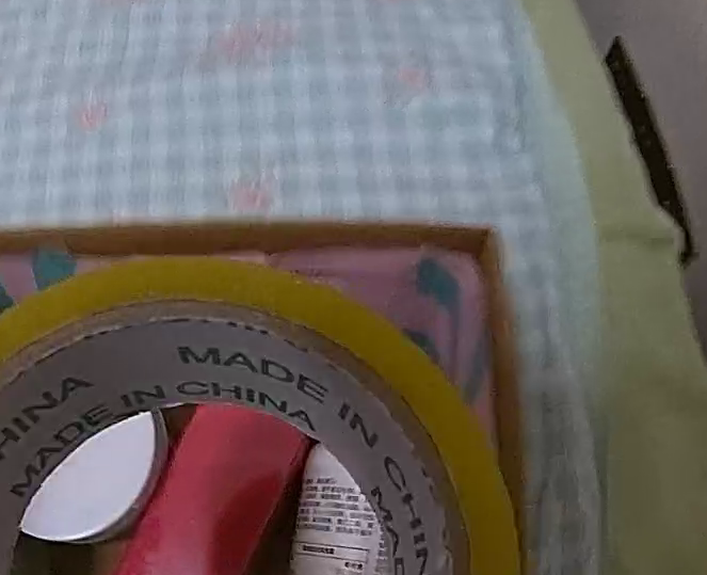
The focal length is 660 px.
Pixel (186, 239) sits 19 cm from the camera.
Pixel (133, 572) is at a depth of 20 cm.
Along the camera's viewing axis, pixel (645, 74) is 57 cm out.
